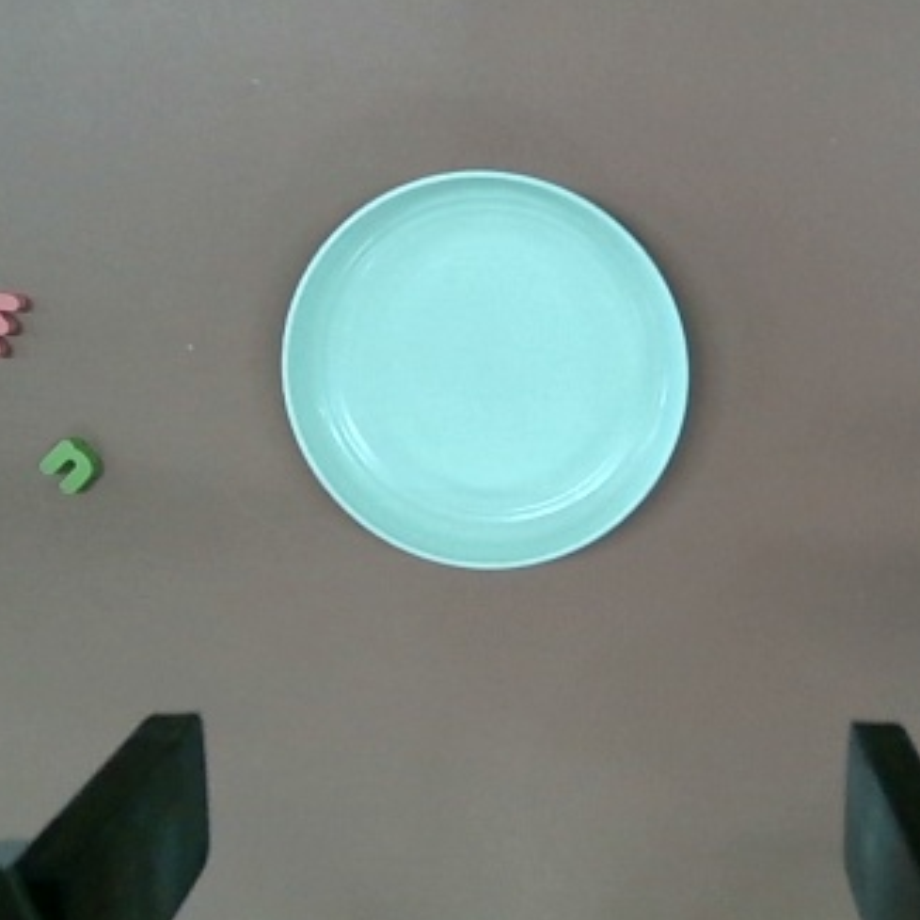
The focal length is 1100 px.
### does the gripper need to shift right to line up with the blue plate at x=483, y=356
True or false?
false

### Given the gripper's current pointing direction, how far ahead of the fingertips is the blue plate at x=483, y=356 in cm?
approximately 38.9 cm

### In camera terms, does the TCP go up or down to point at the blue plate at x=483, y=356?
up

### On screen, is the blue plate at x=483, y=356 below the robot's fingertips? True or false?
false

